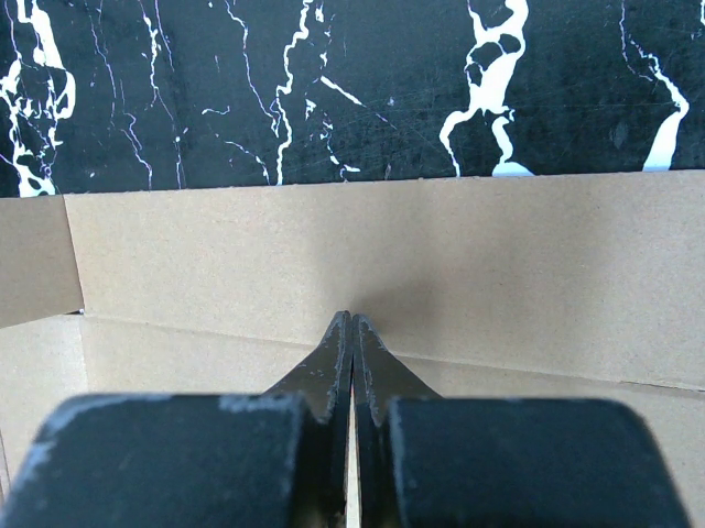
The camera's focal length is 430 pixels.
(1) depth from camera for point x=106, y=67
(in metres)
Solution: 0.181
(2) Can you see whether point x=590, y=197 or point x=193, y=42 is farther from the camera?
Solution: point x=193, y=42
(3) How much further away from here is point x=275, y=326 than point x=491, y=20 (metres)?
Solution: 0.044
(4) What distance separates point x=600, y=54 from the camera (metres)?
Solution: 0.113
(5) Where along the depth axis is point x=676, y=274, counting from the camera (metres)?
Solution: 0.111
(6) Now find how far point x=193, y=42 is from point x=491, y=20. (in metres)
Solution: 0.109
(7) How far is point x=676, y=274 located from point x=106, y=67 (metres)?
Solution: 0.220
